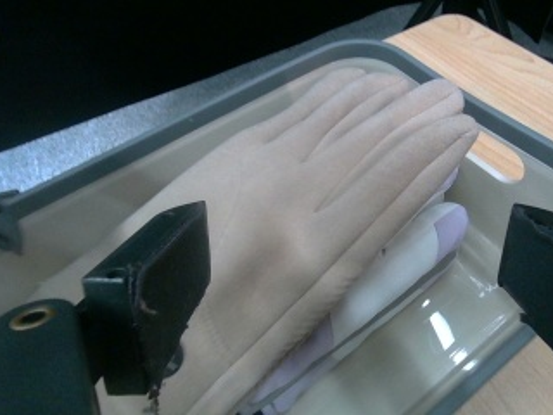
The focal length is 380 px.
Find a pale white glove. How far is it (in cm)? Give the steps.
Location: (317, 182)
Edge pixels: (209, 155), (344, 291)
Apparent span = √((344 - 209)² + (291 - 155)²) = 192 px
Real span ≈ 8.0 cm
Depth = focal length · real span / apparent span = 380 · 8.0 / 192 = 15.8 cm
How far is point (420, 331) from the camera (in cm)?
21.5
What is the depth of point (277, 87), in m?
0.239
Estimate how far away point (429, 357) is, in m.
0.207
